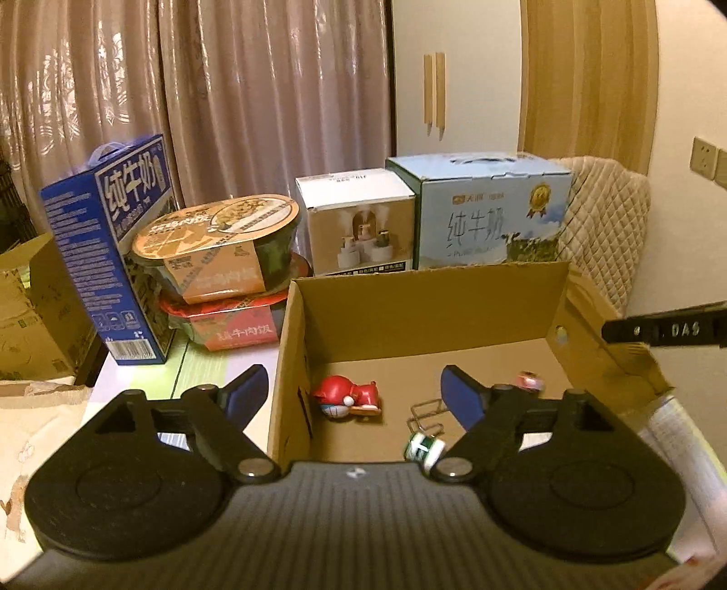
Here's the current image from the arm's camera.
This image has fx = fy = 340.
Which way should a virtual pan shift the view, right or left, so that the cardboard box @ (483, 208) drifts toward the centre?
right
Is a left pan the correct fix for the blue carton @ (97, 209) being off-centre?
yes
